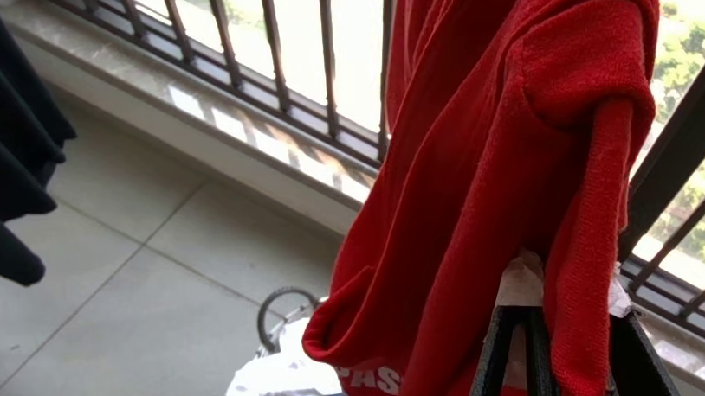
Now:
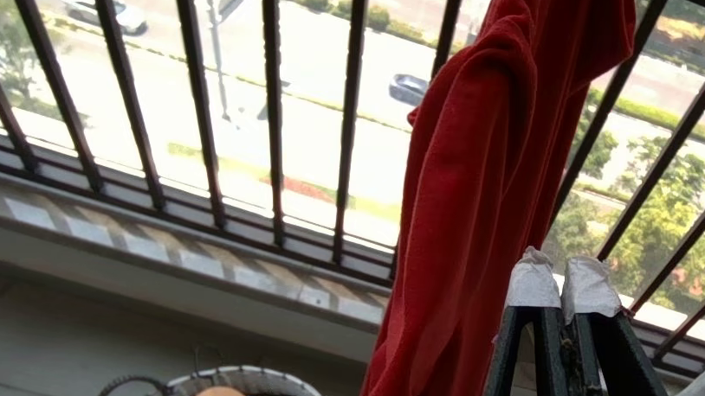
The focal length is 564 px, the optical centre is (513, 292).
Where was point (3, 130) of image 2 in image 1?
[218, 49]
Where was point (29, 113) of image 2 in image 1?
[241, 36]
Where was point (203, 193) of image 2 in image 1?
[373, 127]
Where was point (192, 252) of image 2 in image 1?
[353, 179]
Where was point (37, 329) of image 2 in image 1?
[220, 226]
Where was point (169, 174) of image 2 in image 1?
[345, 105]
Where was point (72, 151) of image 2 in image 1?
[268, 74]
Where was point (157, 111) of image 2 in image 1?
[345, 48]
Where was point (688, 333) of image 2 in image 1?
out of view
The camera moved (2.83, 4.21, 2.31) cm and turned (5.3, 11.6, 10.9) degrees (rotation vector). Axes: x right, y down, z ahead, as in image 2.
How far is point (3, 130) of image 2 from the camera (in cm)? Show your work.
Match in image 1: (218, 49)
Lens distortion: too large to triangulate
Depth ≈ 113.7 cm
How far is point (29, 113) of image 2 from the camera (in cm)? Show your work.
Match in image 1: (241, 36)
Lens distortion: too large to triangulate
Depth ≈ 109.3 cm
